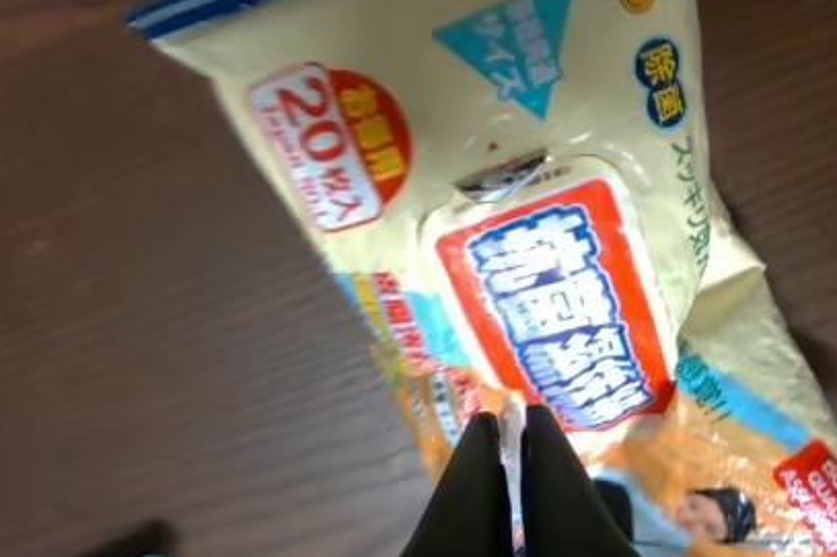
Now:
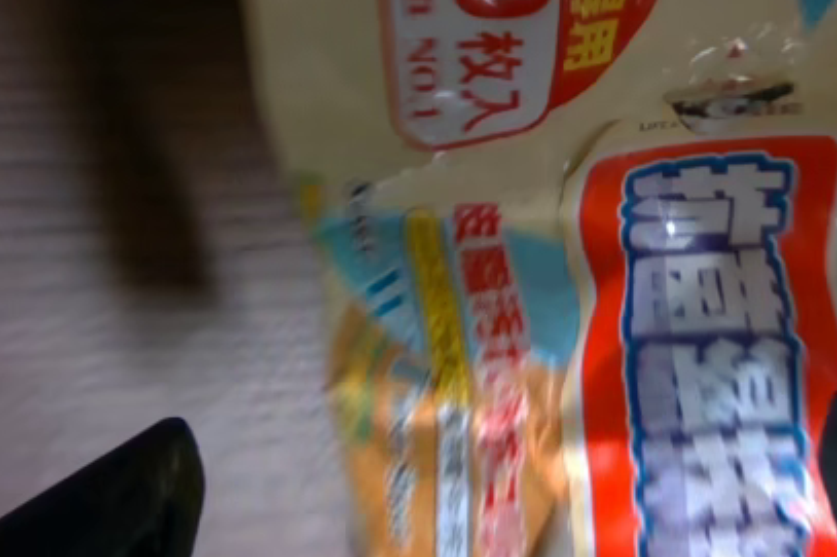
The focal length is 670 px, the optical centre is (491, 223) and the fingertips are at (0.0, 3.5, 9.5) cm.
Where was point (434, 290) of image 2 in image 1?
[374, 317]
